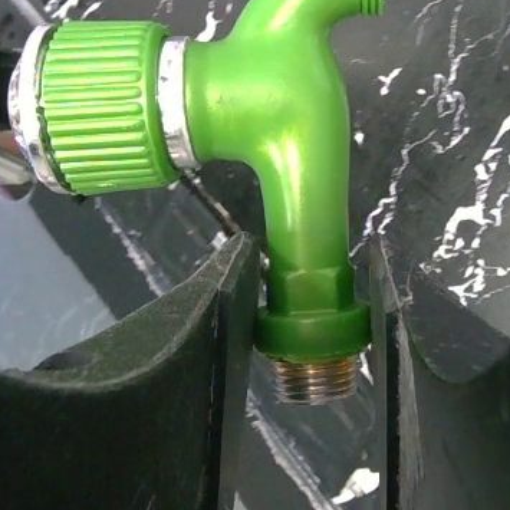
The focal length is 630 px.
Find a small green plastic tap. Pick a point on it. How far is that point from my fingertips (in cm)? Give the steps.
Where the fingertips would meet: pixel (312, 248), depth ≈ 14.9 cm
Small green plastic tap: pixel (257, 114), depth ≈ 13.3 cm
Ahead = object depth - fingertip depth = 13.3 - 14.9 = -1.6 cm
Right of the fingertips ≈ -1.1 cm
Down from the fingertips ≈ -3.0 cm
Total distance = √(ahead² + right² + down²) = √((-1.6)² + (-1.1)² + (-3.0)²) = 3.6 cm
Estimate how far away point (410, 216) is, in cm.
32.1
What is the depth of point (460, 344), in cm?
8.0
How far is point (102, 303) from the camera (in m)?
0.454
